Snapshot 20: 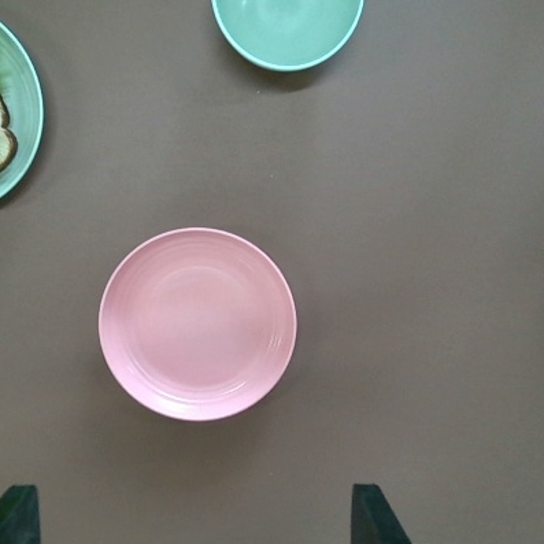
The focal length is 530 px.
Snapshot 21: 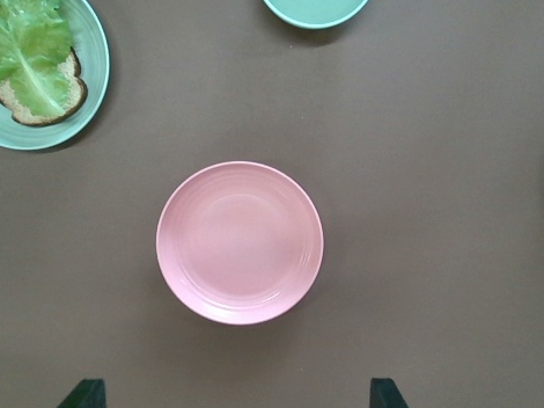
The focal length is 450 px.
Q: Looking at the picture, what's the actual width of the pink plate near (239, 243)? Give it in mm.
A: Around 198 mm, I'd say.
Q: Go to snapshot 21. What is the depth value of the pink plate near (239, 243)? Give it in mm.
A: Its depth is about 555 mm.
